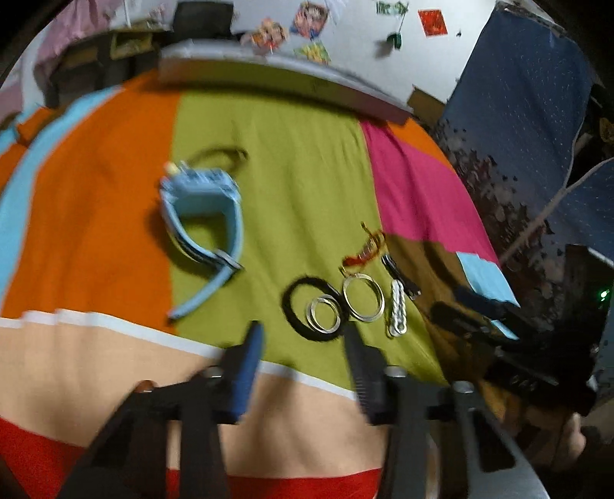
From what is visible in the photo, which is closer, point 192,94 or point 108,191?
point 108,191

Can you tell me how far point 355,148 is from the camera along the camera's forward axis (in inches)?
9.70

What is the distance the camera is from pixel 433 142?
411 mm

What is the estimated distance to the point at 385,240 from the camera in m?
0.25

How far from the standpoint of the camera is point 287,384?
13.4cm

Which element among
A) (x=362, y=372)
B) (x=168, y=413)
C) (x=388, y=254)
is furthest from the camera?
(x=388, y=254)

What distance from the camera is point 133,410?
0.173 feet

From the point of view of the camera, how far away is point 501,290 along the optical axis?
0.973ft

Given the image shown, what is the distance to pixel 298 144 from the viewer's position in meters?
0.21

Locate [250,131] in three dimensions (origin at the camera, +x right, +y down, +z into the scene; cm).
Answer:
(-5.0, -12.9, 19.5)

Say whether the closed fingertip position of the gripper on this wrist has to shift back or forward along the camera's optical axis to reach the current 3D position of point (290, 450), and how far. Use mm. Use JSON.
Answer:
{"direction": "back", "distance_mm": 22}

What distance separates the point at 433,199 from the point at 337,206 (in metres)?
0.16

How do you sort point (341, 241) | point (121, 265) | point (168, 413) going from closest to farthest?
point (168, 413) → point (121, 265) → point (341, 241)

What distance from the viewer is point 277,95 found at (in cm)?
21.8

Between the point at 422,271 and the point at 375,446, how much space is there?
19.0cm

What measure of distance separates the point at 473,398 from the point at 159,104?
0.31 metres

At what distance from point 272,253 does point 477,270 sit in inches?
12.15

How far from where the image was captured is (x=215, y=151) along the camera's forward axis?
17.8 centimetres

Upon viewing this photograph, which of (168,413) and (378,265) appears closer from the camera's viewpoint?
(168,413)

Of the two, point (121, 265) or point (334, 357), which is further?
point (334, 357)

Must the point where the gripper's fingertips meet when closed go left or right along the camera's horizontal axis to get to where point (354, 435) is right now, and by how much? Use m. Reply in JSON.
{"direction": "right", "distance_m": 0.034}

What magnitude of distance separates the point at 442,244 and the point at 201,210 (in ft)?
0.91

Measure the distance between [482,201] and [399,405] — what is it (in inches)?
42.78

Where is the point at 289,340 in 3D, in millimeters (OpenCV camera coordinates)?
(-10, 51, 160)

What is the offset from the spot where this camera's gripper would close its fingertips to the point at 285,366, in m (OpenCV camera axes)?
(-0.011, 0.028, 0.010)

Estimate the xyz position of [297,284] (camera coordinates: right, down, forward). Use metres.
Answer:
(-0.005, 0.013, 0.184)

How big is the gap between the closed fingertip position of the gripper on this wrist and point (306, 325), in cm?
4.4
